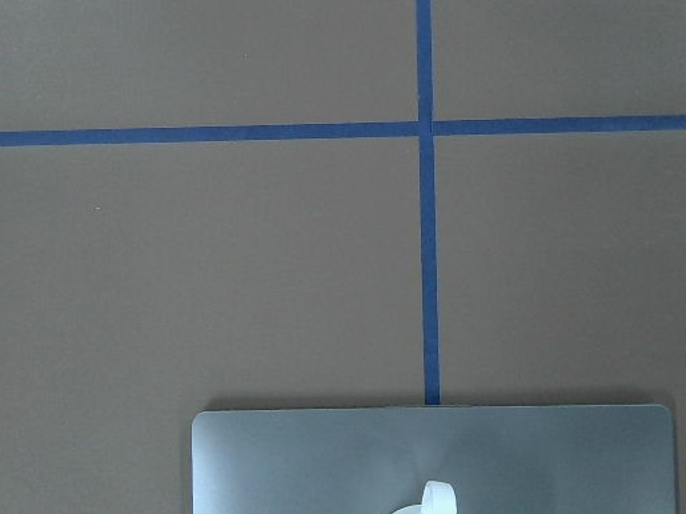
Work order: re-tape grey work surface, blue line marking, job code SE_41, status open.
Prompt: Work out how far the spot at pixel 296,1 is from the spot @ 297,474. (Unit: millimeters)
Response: approx. 315 millimetres

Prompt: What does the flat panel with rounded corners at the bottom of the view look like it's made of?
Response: Smooth, silvery metal or plastic

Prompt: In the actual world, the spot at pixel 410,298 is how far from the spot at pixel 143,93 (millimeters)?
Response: approx. 230 millimetres

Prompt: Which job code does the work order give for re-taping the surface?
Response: The work order gives the job code SE_41.

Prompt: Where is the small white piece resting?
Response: It appears to be on the silvery panel at the bottom of the view.

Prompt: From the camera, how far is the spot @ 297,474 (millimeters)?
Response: approx. 406 millimetres

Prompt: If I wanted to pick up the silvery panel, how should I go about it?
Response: Hold it by its edges and keep it level, taking care not to knock the white piece on top.

